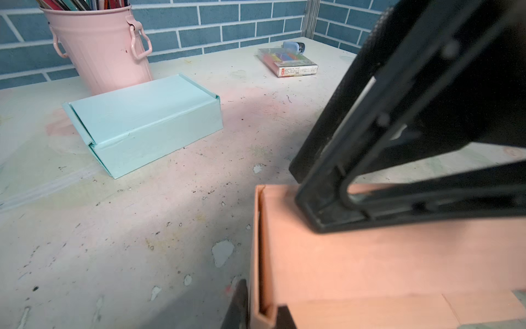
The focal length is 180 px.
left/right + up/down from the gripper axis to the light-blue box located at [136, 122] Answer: 5.1 inches to the left / 1.9 inches up
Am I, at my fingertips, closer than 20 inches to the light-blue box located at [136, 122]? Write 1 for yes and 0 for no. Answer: 1
